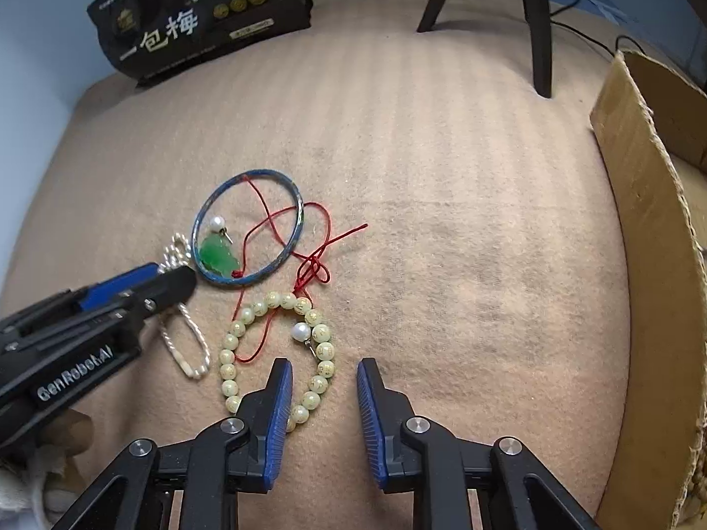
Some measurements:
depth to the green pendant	6 in.
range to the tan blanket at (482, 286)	5 in.
